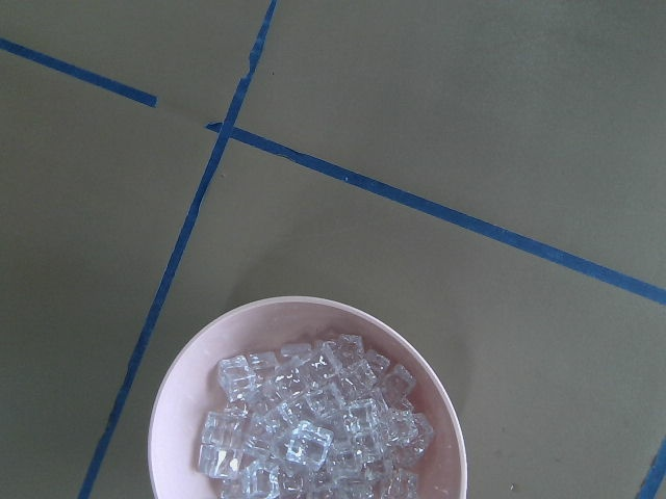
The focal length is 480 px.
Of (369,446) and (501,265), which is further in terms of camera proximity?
(501,265)

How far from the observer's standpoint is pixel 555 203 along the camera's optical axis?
35.7 centimetres

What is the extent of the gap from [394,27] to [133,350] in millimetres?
351

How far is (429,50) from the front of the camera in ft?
1.237

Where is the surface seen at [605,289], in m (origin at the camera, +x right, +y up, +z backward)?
(0.197, -0.030, -0.349)

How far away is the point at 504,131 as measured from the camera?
1.198ft

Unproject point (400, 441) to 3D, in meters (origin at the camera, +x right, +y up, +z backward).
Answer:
(0.045, -0.134, -0.332)

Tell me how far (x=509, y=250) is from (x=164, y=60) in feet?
1.088

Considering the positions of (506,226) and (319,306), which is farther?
(506,226)

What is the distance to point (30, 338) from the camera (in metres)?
0.444

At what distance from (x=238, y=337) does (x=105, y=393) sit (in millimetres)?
171

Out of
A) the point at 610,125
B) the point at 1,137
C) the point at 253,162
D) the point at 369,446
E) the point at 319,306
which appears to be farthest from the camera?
the point at 1,137

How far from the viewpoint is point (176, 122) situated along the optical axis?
419mm

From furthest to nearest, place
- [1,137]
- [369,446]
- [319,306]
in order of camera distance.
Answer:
[1,137] > [369,446] > [319,306]

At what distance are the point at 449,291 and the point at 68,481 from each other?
0.379 m

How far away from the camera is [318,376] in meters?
0.351

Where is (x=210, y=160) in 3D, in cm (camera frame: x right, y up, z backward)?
(-10.6, 7.5, -41.2)

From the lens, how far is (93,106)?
1.430 feet

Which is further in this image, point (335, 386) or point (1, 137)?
point (1, 137)

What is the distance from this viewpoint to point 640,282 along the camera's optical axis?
1.131 ft

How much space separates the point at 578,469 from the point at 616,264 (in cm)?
15.2

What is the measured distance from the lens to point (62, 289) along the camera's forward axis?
0.439m

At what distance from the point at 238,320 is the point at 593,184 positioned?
272 millimetres
